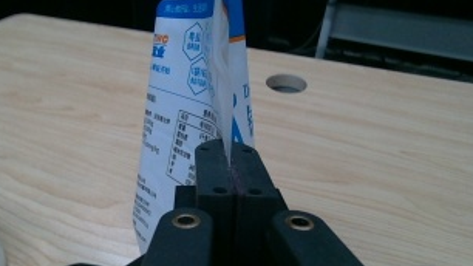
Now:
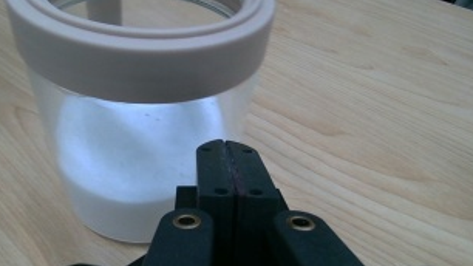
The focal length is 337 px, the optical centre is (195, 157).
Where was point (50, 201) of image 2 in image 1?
out of view
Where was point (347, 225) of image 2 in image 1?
out of view
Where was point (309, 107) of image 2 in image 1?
[97, 186]
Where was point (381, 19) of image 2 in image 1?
hidden
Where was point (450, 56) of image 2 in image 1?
hidden
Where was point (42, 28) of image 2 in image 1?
out of view
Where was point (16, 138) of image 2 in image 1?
out of view
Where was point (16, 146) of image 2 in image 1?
out of view
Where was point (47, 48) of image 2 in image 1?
out of view
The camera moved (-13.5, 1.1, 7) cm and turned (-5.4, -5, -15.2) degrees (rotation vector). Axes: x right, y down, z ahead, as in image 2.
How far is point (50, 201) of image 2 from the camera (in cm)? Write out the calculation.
In image 1: out of view, so can't triangulate
Estimated depth ≈ 15.2 cm
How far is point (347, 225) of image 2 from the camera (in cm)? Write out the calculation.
In image 1: out of view, so can't triangulate
Estimated depth ≈ 16.0 cm
